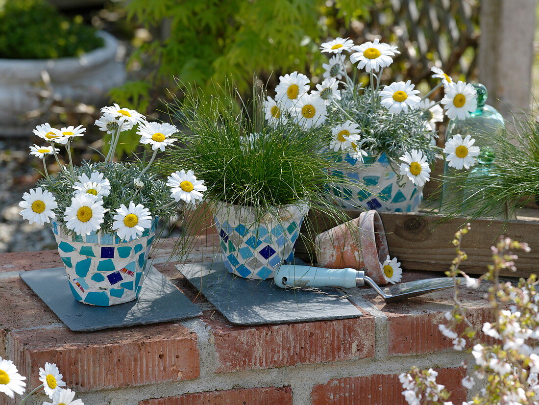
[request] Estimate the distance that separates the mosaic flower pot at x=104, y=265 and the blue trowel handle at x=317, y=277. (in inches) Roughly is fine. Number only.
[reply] 11
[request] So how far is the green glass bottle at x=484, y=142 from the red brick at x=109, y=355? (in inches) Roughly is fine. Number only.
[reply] 23
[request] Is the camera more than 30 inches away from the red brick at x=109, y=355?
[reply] Yes.
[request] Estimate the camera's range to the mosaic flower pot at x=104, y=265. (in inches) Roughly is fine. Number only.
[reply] 44
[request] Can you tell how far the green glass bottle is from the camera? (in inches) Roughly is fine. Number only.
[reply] 52
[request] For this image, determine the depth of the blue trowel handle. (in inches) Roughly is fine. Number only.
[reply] 47
